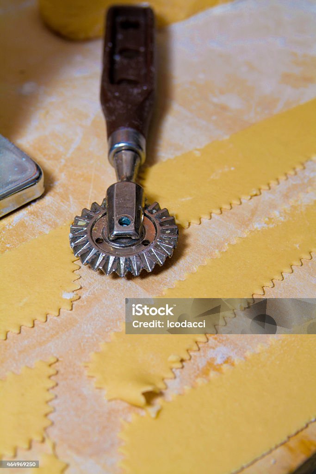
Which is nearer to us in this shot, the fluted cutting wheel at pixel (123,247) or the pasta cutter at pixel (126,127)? The fluted cutting wheel
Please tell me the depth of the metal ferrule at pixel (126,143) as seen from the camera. 28.5 centimetres
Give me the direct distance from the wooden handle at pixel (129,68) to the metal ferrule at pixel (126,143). 5.3 centimetres
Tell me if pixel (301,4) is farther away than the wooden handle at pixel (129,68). Yes
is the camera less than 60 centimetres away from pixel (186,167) Yes
